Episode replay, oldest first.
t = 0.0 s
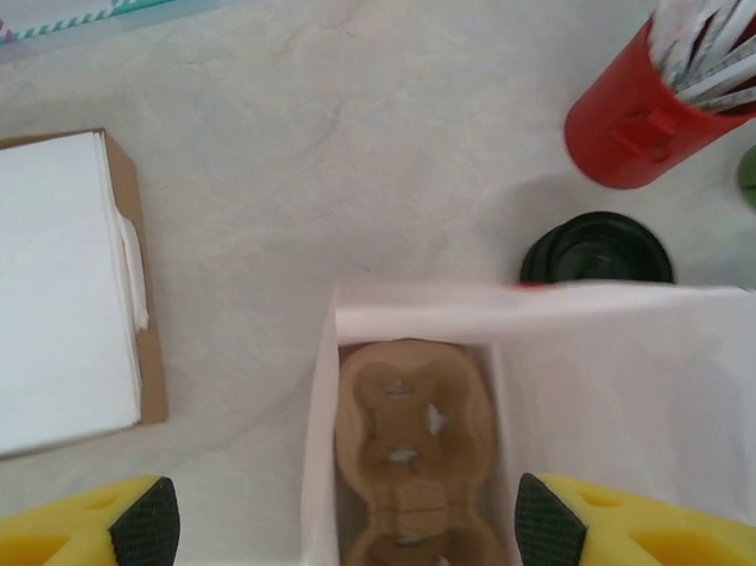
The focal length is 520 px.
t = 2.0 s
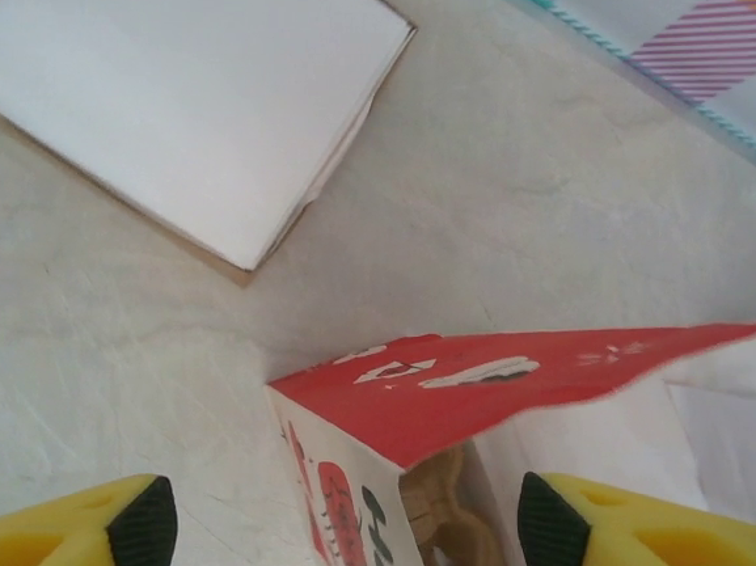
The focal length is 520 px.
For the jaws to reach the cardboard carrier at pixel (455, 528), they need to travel 75 mm to the right, 209 mm down and 173 mm forward.
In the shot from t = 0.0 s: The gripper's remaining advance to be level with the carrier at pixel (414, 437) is 226 mm.
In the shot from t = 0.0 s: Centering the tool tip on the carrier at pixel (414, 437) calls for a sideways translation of 52 mm to the right.
